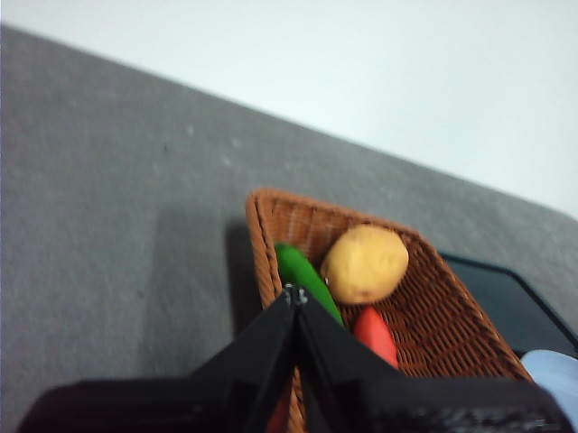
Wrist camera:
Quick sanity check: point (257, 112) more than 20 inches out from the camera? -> yes
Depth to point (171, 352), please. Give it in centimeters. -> about 25.4 centimeters
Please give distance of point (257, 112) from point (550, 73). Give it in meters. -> about 0.590 meters
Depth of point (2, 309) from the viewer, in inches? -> about 9.2 inches
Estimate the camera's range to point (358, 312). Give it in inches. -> about 13.8 inches
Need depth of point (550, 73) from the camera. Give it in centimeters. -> about 82.0 centimeters
